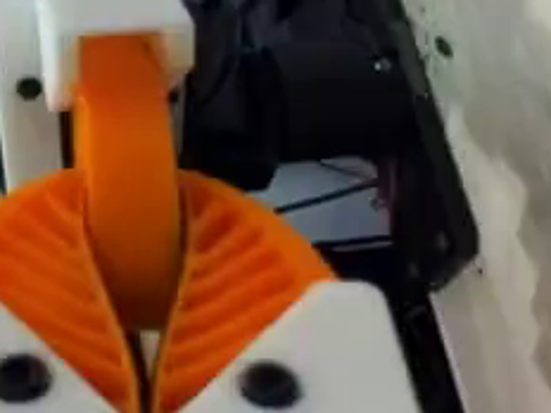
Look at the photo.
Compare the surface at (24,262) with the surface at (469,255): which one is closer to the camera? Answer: the surface at (24,262)
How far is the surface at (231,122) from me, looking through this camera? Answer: 16.1 in
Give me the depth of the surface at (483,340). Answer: 16.2 in
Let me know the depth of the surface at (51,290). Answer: 6.2 in
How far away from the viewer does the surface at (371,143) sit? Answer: 16.9 in
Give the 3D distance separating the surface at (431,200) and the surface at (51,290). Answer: 11.1 in
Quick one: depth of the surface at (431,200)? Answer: 16.3 in
